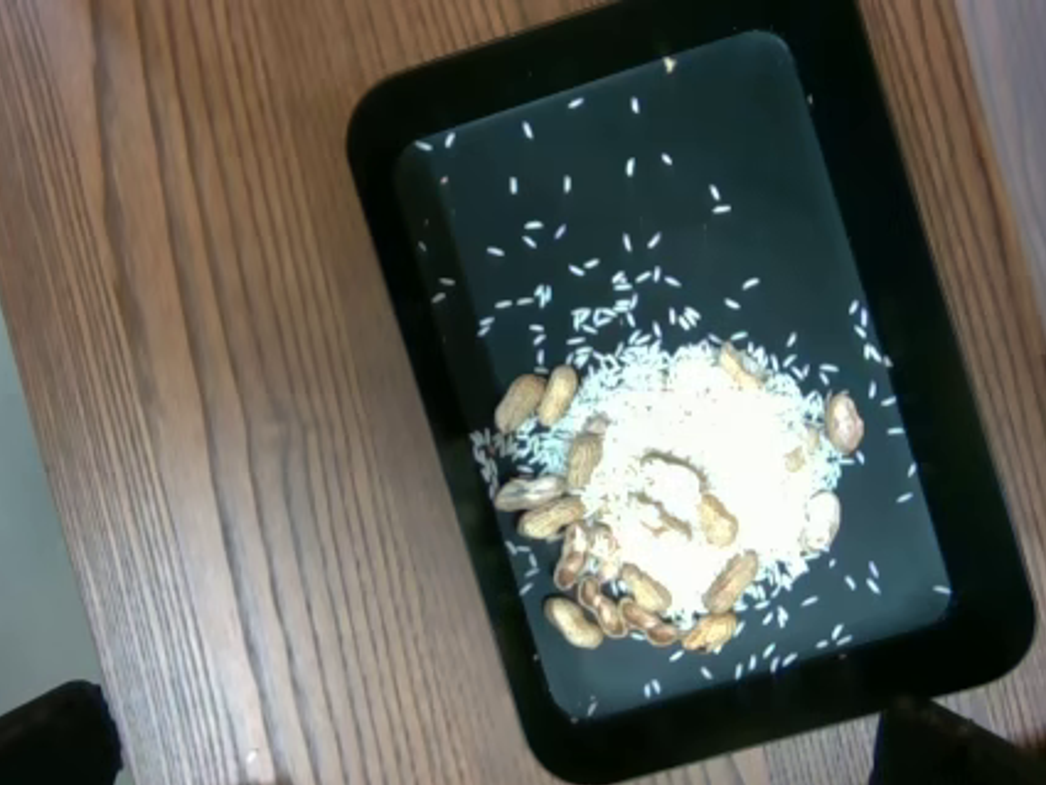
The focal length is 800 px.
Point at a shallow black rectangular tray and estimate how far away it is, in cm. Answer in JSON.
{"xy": [963, 643], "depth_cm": 31.1}
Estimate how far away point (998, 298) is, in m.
0.315
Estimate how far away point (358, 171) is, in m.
0.309
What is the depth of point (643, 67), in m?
0.319
